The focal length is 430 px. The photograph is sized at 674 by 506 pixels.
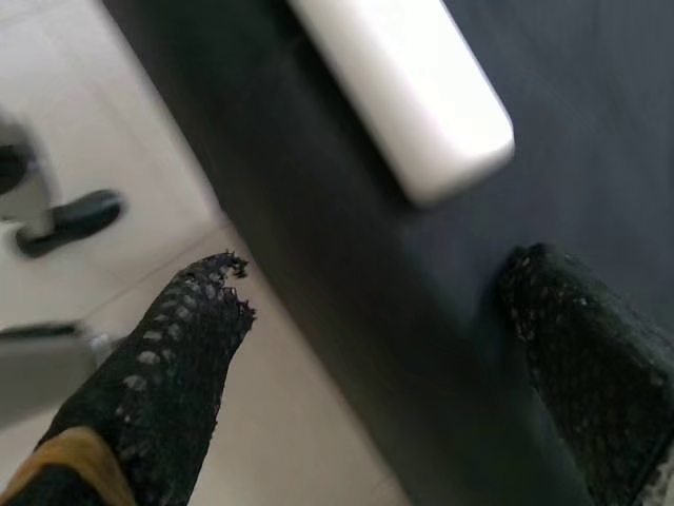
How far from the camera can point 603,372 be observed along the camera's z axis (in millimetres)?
65

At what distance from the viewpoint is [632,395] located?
0.195 ft

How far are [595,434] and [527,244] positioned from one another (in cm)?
5.1

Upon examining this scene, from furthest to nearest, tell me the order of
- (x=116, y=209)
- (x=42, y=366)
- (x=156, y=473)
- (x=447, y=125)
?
(x=116, y=209), (x=42, y=366), (x=447, y=125), (x=156, y=473)

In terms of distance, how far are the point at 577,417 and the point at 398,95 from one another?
0.220 ft

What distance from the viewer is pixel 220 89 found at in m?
0.102

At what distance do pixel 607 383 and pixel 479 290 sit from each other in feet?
0.117

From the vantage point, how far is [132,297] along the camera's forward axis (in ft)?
2.204

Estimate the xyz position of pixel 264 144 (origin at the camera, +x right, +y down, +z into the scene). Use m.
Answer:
(-0.017, -0.025, 0.101)

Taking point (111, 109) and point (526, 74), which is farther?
point (111, 109)

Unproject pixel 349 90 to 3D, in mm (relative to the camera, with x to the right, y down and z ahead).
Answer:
(3, -35, 93)

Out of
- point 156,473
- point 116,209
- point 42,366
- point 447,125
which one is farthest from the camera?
point 116,209

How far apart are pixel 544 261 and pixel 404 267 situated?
0.029 meters

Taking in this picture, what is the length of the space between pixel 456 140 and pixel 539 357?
0.045 metres

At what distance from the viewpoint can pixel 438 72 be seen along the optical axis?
0.087 meters

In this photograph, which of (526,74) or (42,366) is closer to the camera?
(526,74)

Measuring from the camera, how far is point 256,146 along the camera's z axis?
0.102 m

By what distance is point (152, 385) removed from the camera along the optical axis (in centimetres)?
6.0

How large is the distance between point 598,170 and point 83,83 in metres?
0.831

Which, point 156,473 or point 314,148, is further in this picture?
point 314,148

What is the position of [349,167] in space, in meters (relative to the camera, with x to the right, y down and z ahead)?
(0.003, -0.019, 0.097)

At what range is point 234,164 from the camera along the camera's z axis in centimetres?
11.0

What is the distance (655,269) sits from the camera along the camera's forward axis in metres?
0.112
